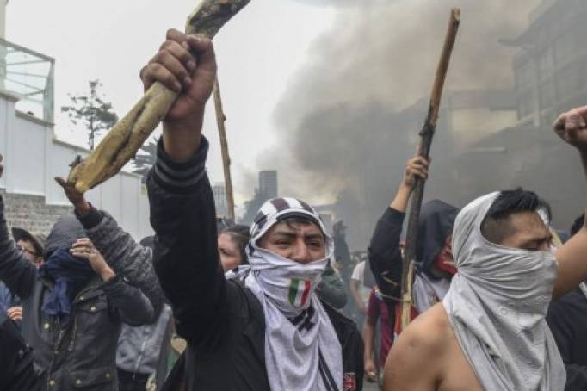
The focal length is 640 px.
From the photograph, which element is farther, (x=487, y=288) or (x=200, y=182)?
(x=487, y=288)

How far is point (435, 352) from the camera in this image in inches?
75.6

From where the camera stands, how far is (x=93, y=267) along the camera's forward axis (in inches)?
128

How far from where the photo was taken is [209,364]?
1.69 metres

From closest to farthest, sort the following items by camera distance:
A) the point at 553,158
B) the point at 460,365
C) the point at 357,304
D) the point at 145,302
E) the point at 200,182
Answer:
the point at 200,182 → the point at 460,365 → the point at 145,302 → the point at 357,304 → the point at 553,158

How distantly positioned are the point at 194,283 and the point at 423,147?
1639 mm

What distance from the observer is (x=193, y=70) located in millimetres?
1314

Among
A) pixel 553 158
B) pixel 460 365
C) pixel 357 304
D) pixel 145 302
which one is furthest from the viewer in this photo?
pixel 553 158

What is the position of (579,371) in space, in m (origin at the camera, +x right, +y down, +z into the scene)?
(1.13, 0.69, 2.54)

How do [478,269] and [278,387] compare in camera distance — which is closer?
[278,387]

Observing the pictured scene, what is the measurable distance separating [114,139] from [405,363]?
1.17 m

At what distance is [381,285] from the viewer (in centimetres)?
374

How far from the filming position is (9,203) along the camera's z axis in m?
14.1

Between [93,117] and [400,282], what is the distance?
26637 millimetres

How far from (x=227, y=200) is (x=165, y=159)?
2983mm

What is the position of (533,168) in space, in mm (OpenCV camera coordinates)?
(8197, -928, 22022)

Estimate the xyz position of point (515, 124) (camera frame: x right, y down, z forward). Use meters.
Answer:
(8.96, -2.87, 26.02)

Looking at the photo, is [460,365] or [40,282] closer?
[460,365]

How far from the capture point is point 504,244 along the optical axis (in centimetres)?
205

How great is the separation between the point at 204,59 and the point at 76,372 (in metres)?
2.34

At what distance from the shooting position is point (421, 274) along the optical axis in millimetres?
3724

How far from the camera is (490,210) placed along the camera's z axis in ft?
6.90

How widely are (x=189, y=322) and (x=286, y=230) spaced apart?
44 centimetres
